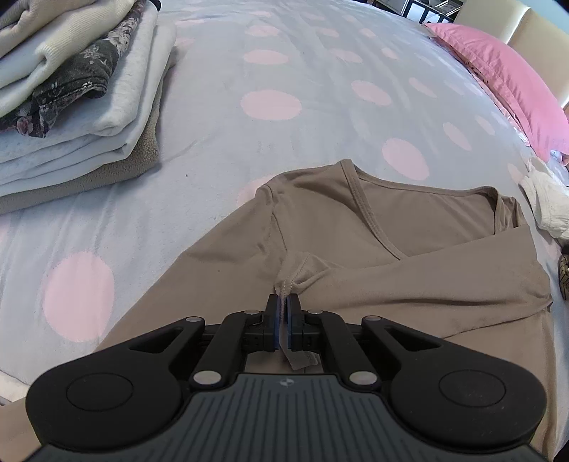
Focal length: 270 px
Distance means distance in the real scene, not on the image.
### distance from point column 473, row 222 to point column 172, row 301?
12.8 in

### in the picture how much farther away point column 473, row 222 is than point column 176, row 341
7.5 in

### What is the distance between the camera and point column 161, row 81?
9.7 in

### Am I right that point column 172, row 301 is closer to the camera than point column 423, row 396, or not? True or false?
false

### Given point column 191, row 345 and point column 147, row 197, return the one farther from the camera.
point column 147, row 197

